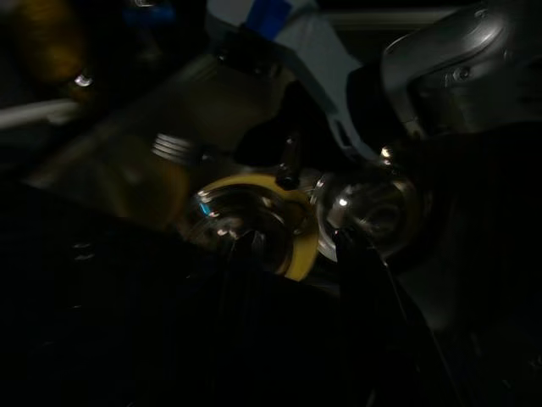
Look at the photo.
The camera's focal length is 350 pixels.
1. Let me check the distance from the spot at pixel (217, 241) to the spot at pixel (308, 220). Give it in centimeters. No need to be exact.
13 cm
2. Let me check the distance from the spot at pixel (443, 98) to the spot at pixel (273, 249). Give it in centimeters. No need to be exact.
32 cm
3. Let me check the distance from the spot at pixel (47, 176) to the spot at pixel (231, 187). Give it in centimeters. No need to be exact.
21 cm
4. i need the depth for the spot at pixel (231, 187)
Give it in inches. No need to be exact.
18 in
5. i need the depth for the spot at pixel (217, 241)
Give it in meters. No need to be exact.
0.44 m
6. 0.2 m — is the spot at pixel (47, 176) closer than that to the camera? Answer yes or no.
no
